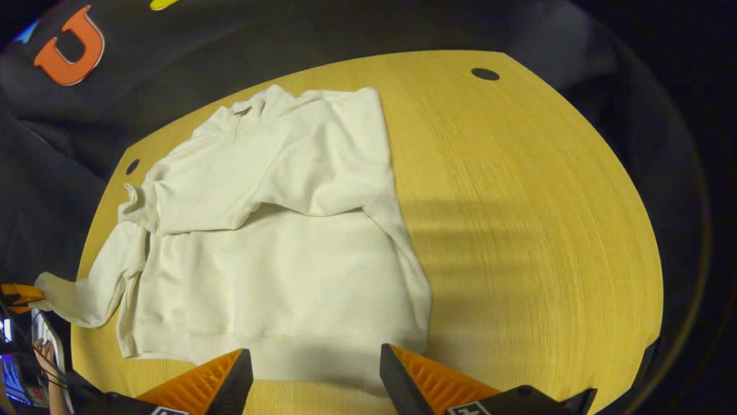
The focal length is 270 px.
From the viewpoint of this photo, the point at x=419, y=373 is 102 mm away.
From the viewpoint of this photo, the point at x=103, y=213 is 417 mm away.
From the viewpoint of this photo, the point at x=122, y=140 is 547 mm away.
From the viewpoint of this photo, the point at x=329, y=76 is 482 mm away.
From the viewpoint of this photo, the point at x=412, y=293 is 217 mm away.
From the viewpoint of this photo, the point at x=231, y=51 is 421 mm away.
